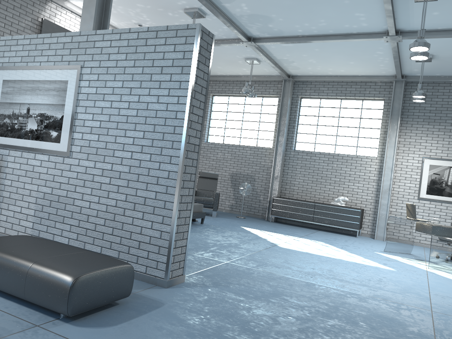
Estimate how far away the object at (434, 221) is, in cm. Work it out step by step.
Endpoints: (426, 220), (440, 222)
Actual span ~ 23.5 cm
Apparent span = sqrt((440 - 426)**2 + (222 - 220)**2) = 14 px
Focal length ~ 390 px
Depth = focal length * actual span / apparent span = 390 * 23.5 / 14 = 654.6 cm
